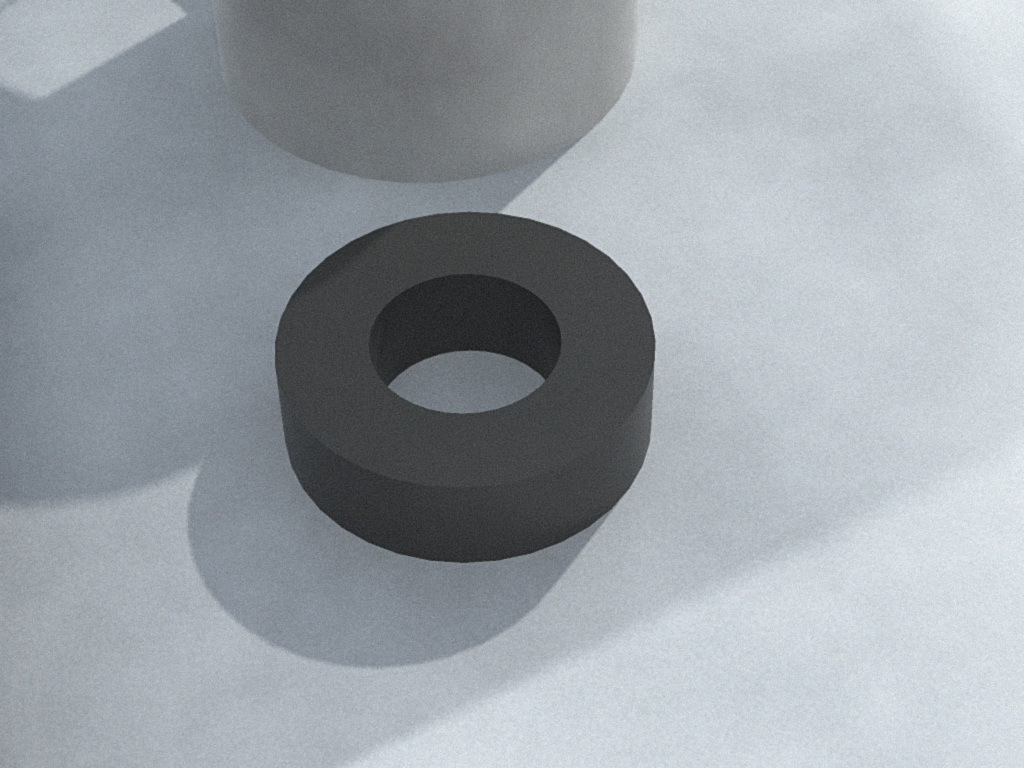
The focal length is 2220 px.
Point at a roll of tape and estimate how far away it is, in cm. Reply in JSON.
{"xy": [466, 460], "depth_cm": 35.1}
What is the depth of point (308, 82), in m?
0.412
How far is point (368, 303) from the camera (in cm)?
37.5
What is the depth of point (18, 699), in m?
0.344
